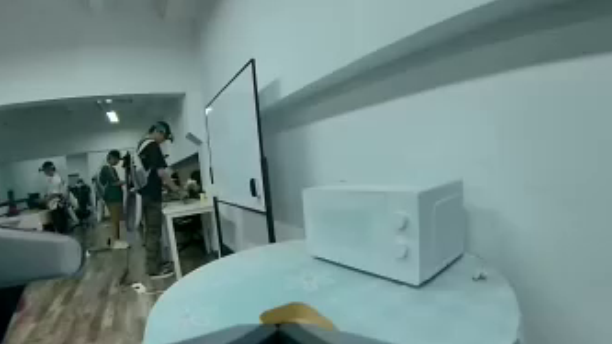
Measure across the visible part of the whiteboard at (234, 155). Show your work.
Real size ≈ 87.9 cm
Endpoints: (228, 83), (239, 206)
Size in pixels = √((239 − 228)² + (206 − 83)²) = 123 px
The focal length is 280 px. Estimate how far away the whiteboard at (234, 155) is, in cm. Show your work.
Depth = focal length × real size / size in pixels = 280 × 87.9 / 123 = 200.1 cm
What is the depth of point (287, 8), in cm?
136.8
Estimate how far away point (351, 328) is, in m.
0.543
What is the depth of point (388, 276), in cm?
72.6
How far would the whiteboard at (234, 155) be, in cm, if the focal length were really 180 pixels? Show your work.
Depth = focal length × real size / size in pixels = 180 × 87.9 / 123 = 128.6 cm
